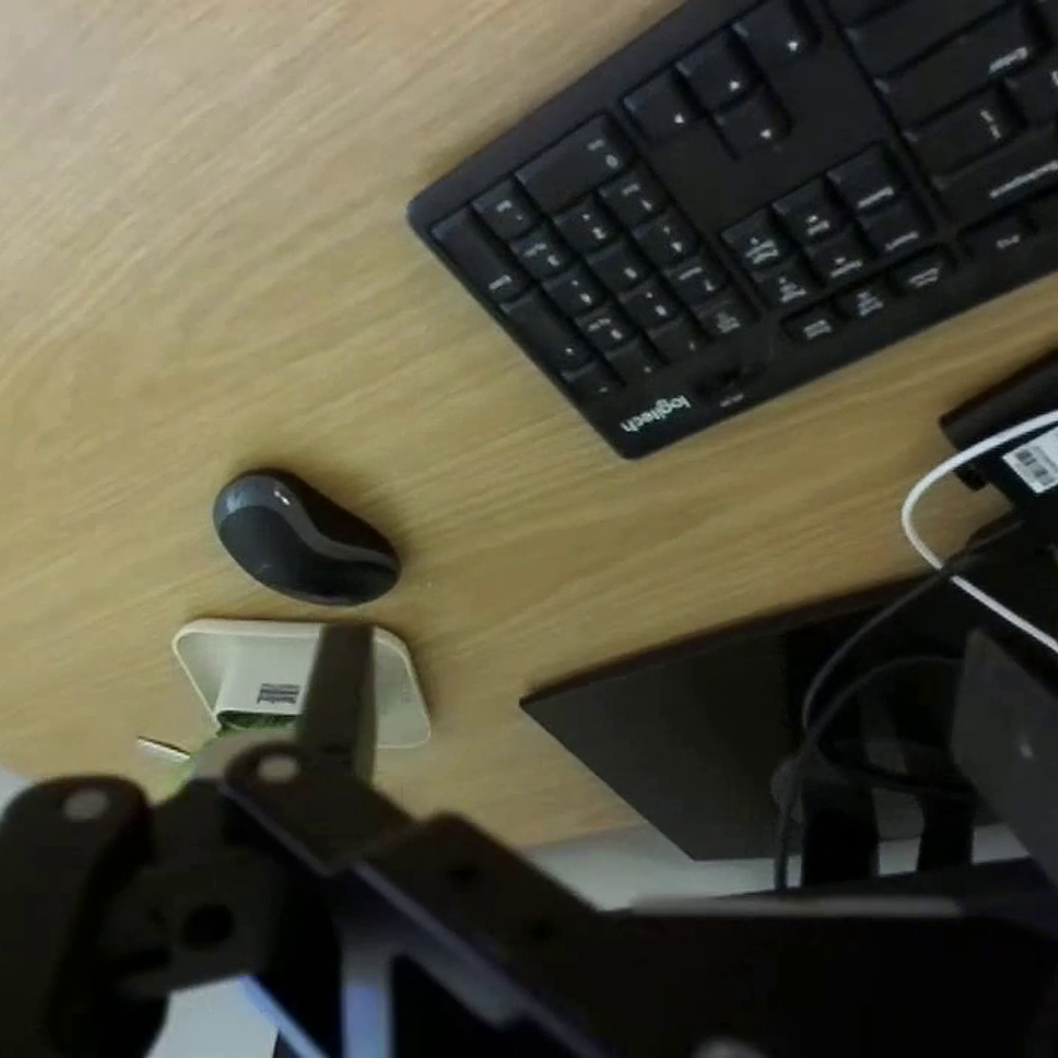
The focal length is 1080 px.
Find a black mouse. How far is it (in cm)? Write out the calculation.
Location: (303, 535)
Edges: (221, 492), (381, 597)
Size in the image = sqrt((381 - 221)^2 + (597 - 492)^2) = 191 px
Physical size: about 9.7 cm
Depth = focal length * physical size / size in the image = 1080 * 9.7 / 191 = 54.8 cm
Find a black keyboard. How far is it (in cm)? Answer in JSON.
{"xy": [825, 160], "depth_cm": 34.6}
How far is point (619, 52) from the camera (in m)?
0.336
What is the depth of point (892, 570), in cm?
51.5
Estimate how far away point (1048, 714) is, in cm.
13.6
